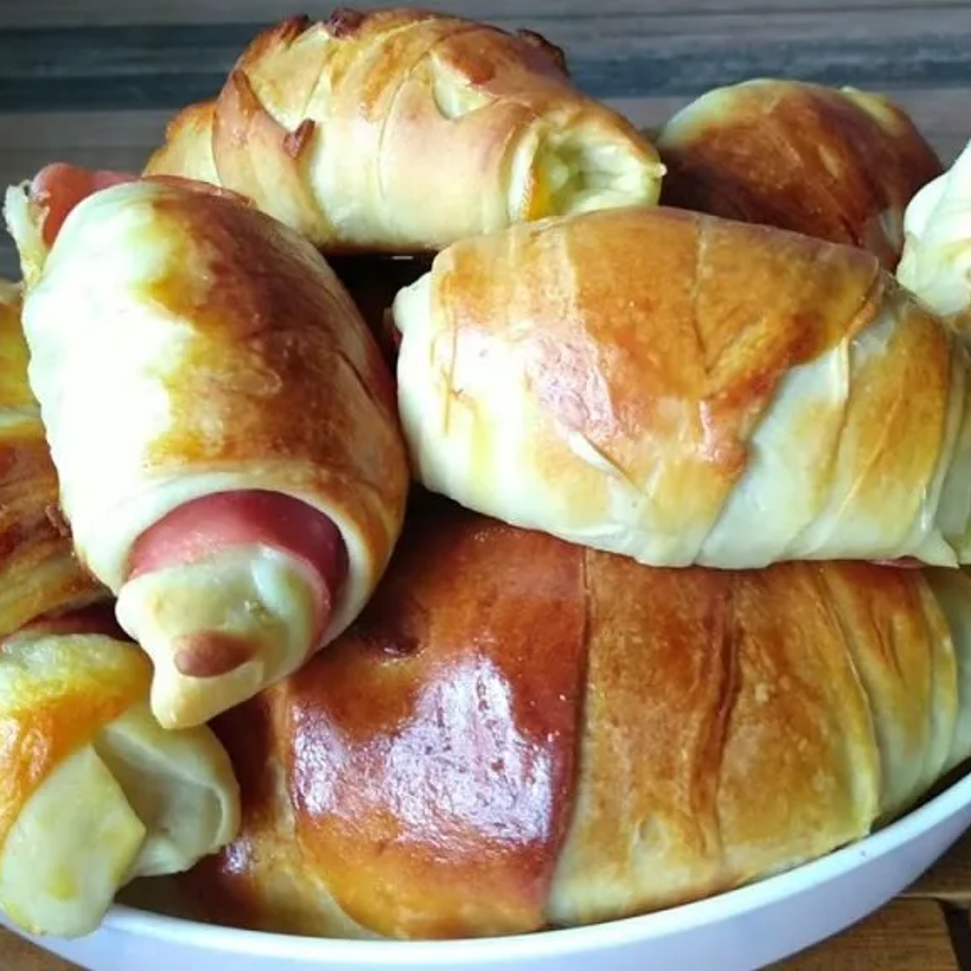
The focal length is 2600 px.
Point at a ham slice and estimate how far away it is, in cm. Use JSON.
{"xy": [248, 530], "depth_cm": 34.0}
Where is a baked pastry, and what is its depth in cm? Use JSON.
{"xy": [594, 732], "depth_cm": 35.6}
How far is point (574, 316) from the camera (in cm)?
35.3
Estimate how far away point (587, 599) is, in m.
0.361
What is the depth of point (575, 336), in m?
0.352
